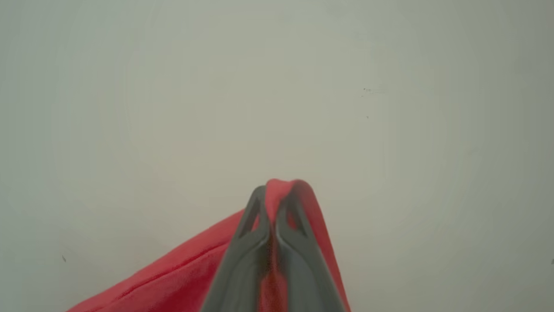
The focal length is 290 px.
Input: Is point <528, 278> more in the foreground than the wall @ <85, 70>?
1: Yes
2: No
Output: 1
Input: So how far away from us is point <460, 126> in this picture?
1: 31.8 in
2: 10.1 in
3: 5.7 in
4: 17.9 in
Output: 2
Input: How far is point <122, 125> located from the wall @ <85, 70>?
1: 29.9 in
2: 7.5 in
3: 3.8 in
4: 15.0 in
Output: 3
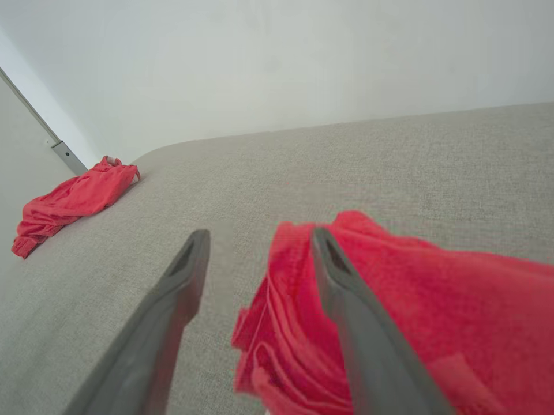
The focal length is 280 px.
Input: Is point <217, 250> more in the foreground than point <462, 33>?
1: No
2: Yes
Output: 2
Input: So how far away from us is point <103, 97> in this picture?
1: 132.2 in
2: 82.4 in
3: 32.0 in
4: 51.3 in
Output: 3
Input: How far is point <45, 59> located from point <104, 293>?
1: 36.1 in
2: 136.0 in
3: 70.1 in
Output: 1
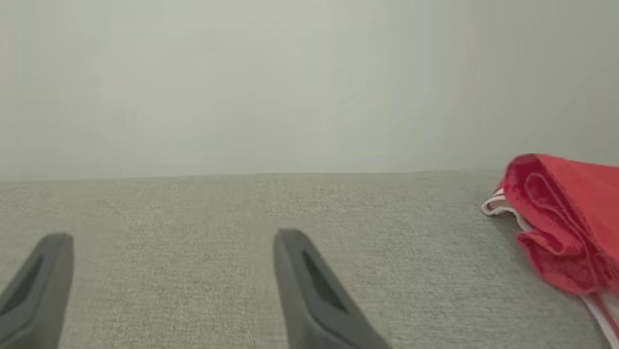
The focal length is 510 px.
Input: Is point <23, 239> more in the foreground than point <310, 103>?
1: No
2: Yes
Output: 2
Input: So how far away from us is point <218, 50> in this picture?
1: 18.6 in
2: 31.2 in
Output: 1
Input: How far is point <399, 289> located from point <425, 215>?
1: 0.3 in
2: 3.1 in
3: 1.4 in
4: 0.7 in
Output: 2
